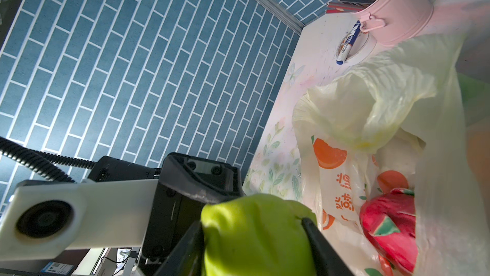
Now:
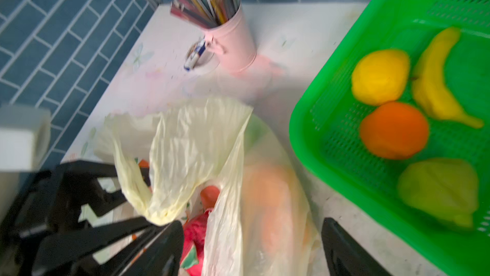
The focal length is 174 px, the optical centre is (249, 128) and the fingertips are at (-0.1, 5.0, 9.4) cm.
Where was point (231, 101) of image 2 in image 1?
[428, 37]
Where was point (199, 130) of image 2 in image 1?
[402, 59]
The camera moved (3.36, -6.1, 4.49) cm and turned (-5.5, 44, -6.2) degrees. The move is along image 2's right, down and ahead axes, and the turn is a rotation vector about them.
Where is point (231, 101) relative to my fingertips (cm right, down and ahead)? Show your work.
Match in image 1: (428, 37)
Lens distortion: small
Corrected for the turn = (428, 37) rotated by (5.5, -44, 6.2) degrees = (263, 56)
Parallax in y = 56 - 101 = -45 px
Pixels from centre = 56 - 128 = -72 px
Depth = (focal length · move down - pixels from centre · move ahead) / parallax = (174 · (-6.1) - (-72) · 4.49) / (-45) = (-1061.4 - (-323.28)) / (-45) = -738.12 / (-45) = 16.4 cm
Right of the camera ≈ -1.7 cm
Down from the camera ≈ -2.3 cm
Offset = (right, down, depth) - fingertips = (-1.7, -2.3, 16.4) - (-0.1, 5.0, 9.4) = (-1.6, -7.3, 7.0) cm
Would the fingertips close on that exact spot? no
